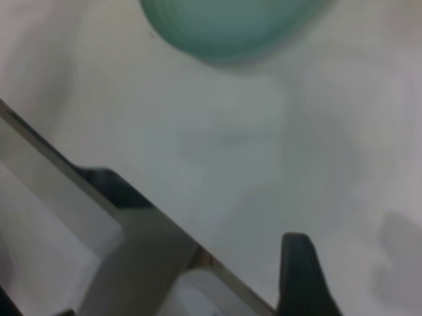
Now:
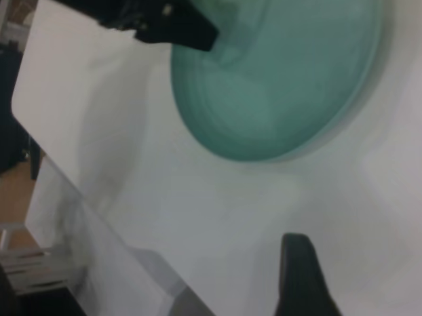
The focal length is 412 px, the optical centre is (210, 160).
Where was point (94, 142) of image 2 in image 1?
[40, 58]
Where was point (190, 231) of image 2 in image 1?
[151, 143]
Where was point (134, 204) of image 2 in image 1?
[86, 121]
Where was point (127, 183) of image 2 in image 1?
[78, 99]
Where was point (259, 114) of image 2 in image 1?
[233, 22]
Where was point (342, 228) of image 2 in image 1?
[310, 125]
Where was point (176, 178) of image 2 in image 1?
[137, 90]
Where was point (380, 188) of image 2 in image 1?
[349, 86]
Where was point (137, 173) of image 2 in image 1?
[91, 88]
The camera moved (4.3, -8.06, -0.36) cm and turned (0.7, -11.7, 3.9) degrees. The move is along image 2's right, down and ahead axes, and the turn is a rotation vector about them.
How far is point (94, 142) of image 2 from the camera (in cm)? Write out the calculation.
Match in image 1: (40, 58)
Lens distortion: small
Corrected for the turn = (40, 58) rotated by (-0.7, 11.7, -3.9) degrees = (126, 78)
Disparity in y = 78 − 142 = -64 px
Pixels from centre = 78 − 160 = -82 px
Depth = (focal length × move down − pixels from centre × move ahead) ÷ disparity = (412 × (-8.06) − (-82) × (-0.36)) ÷ (-64) = (-3320.72 − 29.52) ÷ (-64) = -3350.24 ÷ (-64) = 52.3 cm
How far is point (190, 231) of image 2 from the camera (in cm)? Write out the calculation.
Match in image 1: (151, 143)
Lens distortion: small
Corrected for the turn = (151, 143) rotated by (-0.7, 11.7, -3.9) degrees = (235, 149)
Disparity in y = 149 − 231 = -82 px
Pixels from centre = 149 − 160 = -11 px
Depth = (focal length × move down − pixels from centre × move ahead) ÷ disparity = (412 × (-8.06) − (-11) × (-0.36)) ÷ (-82) = (-3320.72 − 3.96) ÷ (-82) = -3324.68 ÷ (-82) = 40.5 cm
